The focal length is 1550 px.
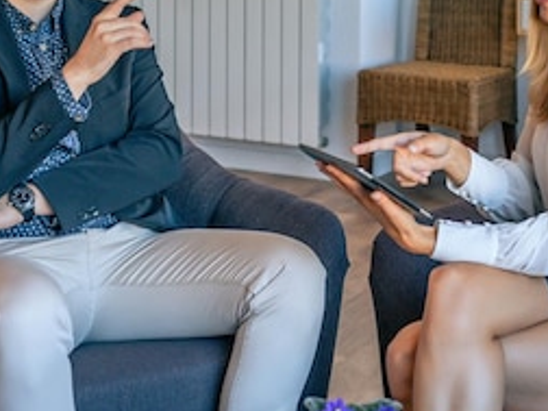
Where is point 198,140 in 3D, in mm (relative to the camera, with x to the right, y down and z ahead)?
(-300, -262, 6224)

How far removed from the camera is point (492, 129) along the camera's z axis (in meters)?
5.74

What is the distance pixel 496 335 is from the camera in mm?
2204

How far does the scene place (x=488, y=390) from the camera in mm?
2129

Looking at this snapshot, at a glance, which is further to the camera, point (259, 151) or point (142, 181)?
point (259, 151)

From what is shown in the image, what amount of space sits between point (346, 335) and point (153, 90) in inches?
55.3

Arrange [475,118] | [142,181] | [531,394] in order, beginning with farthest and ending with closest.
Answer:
1. [475,118]
2. [142,181]
3. [531,394]

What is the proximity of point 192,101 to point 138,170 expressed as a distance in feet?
11.5

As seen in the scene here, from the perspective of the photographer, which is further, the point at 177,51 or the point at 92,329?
the point at 177,51

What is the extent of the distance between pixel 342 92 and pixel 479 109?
689mm

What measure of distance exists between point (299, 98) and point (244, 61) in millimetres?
272

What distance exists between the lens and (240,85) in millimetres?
5933

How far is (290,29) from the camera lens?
577 cm

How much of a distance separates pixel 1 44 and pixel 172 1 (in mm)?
3476

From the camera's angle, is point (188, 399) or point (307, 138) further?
point (307, 138)

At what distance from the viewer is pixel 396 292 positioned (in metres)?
2.57

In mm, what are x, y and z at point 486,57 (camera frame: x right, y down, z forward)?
(767, -534, 5576)

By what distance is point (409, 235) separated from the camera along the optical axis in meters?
2.21

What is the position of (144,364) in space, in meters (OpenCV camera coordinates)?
(-0.20, 0.24, 2.39)

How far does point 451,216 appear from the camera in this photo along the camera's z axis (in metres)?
2.68

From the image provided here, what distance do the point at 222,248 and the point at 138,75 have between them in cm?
39

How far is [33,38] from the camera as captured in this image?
2668mm

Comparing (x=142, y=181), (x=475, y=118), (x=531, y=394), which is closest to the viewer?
(x=531, y=394)
